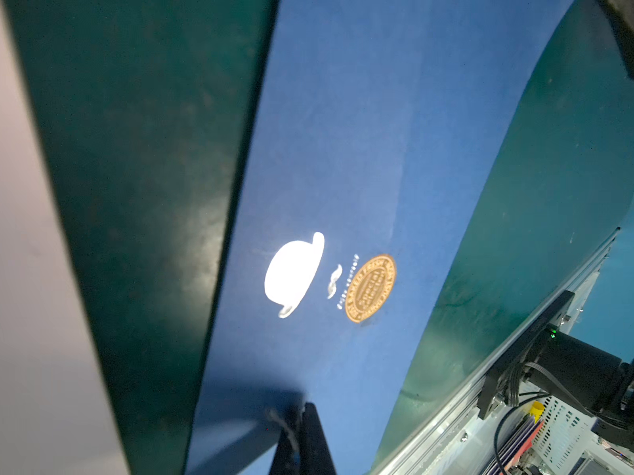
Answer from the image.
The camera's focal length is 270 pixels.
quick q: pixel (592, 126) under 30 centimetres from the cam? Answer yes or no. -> yes
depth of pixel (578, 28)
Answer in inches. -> 5.0
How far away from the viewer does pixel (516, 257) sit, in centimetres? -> 18.8
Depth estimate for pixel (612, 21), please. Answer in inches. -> 5.8
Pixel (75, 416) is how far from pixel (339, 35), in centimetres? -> 9.0
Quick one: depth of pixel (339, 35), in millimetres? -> 58
